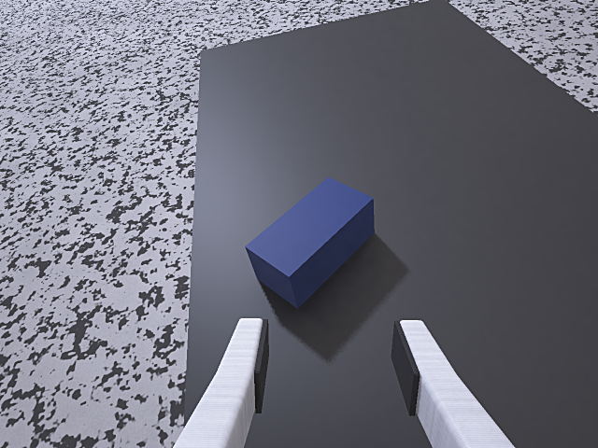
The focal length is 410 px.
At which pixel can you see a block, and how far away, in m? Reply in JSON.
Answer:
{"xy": [312, 240], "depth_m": 0.159}

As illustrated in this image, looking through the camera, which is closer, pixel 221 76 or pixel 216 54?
pixel 221 76

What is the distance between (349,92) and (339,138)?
0.172ft

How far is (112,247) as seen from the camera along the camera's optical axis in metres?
0.206

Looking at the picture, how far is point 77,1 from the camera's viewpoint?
555 millimetres

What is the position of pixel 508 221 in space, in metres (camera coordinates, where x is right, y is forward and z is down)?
(0.091, 0.178, -0.001)

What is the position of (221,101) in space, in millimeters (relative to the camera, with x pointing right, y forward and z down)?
(-55, 294, -88)

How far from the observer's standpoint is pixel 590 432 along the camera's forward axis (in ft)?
0.392

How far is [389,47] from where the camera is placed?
31.4cm

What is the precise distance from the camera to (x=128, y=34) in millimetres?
430

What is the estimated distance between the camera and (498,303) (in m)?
0.152

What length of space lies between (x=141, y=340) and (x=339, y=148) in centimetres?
14.2

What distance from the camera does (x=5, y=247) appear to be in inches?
8.63

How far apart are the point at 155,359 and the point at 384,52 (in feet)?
0.863

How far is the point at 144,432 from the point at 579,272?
16.8 centimetres

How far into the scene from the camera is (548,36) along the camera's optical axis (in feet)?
0.947

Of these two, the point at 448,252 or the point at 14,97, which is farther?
the point at 14,97
